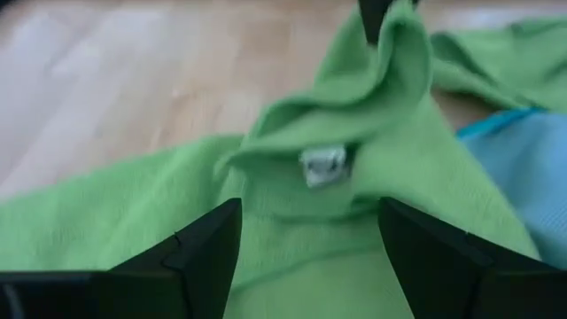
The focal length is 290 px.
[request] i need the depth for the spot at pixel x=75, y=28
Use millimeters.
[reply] 309 millimeters.
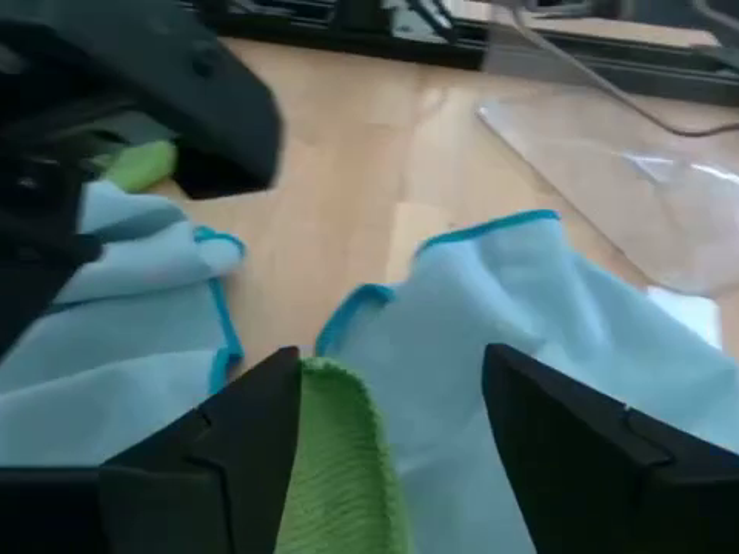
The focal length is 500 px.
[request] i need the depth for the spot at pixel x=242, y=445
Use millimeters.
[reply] 63 millimeters.
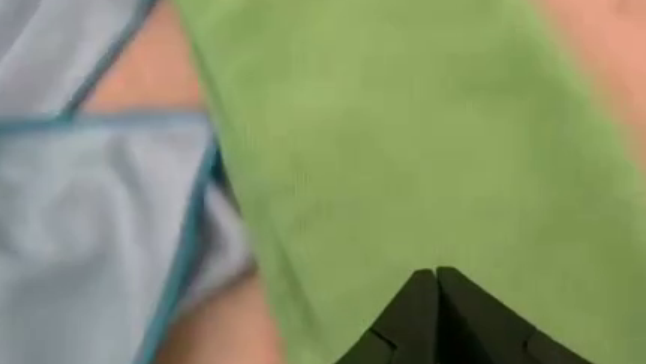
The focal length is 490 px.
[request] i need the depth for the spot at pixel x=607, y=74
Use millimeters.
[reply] 183 millimeters.
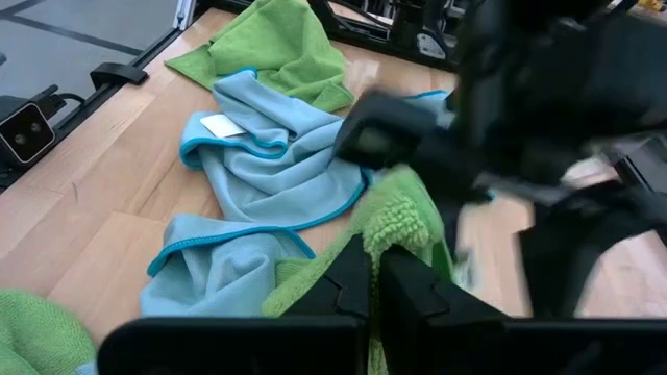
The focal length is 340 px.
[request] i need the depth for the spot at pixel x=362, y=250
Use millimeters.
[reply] 90 millimeters.
